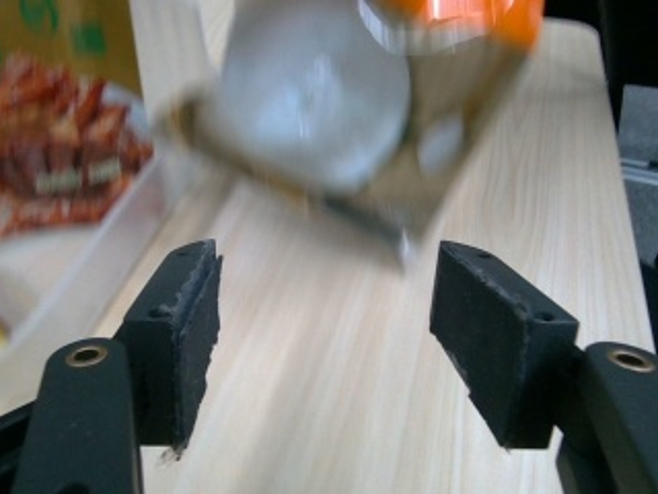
[request] What's the range from the camera to the spot at pixel (196, 262)? Use mm. No need to be exact. Answer in JSON.
[reply] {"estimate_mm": 89}
[request] From the camera's point of view, is the spot at pixel (539, 145) more than 200mm away? Answer in JSON.
[reply] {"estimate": true}
[request] what's the real distance the spot at pixel (44, 285) to the spot at pixel (31, 383)
Use mm. No need to be exact. Answer in JSON.
[reply] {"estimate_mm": 70}
[request] Compared to the spot at pixel (103, 25), how much farther from the lens is the spot at pixel (476, 188)? Use mm. No need to be exact. Answer in JSON.
[reply] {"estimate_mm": 106}
